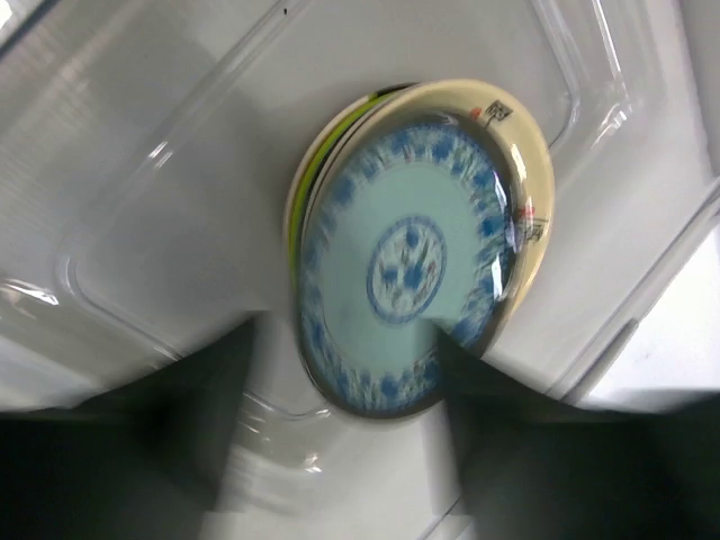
> How far would I have to move to get from pixel [435, 313] to pixel [574, 107] in a straight line?
1) 17 in 2) 7 in 3) 11 in
2
> Judging from the image, how far is pixel [244, 23] from pixel [215, 295]?
1) 11 in 2) 43 in 3) 21 in 4) 5 in
4
> distance from camera to pixel [435, 313]?
1) 5 in 2) 9 in
2
